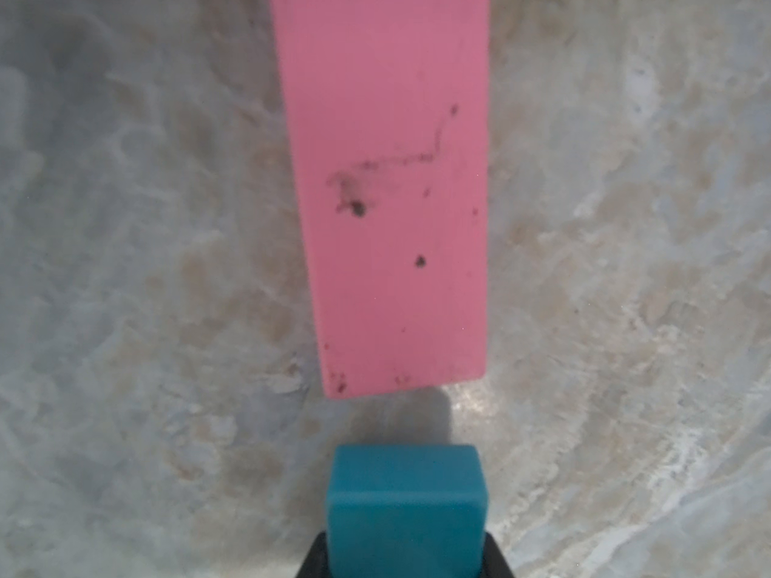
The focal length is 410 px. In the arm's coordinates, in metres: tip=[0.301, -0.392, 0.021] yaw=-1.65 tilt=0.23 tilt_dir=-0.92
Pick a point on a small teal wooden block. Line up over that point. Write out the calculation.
Small teal wooden block: at (402, 488)
Spot straight below the gripper: (406, 545)
Error right in the image ≈ -0.002 m
Error up in the image ≈ 0.026 m
Image right, in the arm's axes = (cos(yaw), sin(yaw)) = (cos(-1.65), sin(-1.65)) = (-0.079, -0.997)
Image up, in the arm's axes = (-sin(yaw), cos(yaw)) = (0.997, -0.079)
Move = error right × image right + error up × image up = -0.002 × (-0.079, -0.997) + 0.026 × (0.997, -0.079) = (0.026, 0.000) m
Goal = tip + move = (0.301, -0.392) + (0.026, 0.000) = (0.327, -0.392) m
Distance to move = √(0.026² + 0.000²) = 0.026 m
Lined up to begin with (within 0.02 m)? 0.026 ≥ 0.02, so no
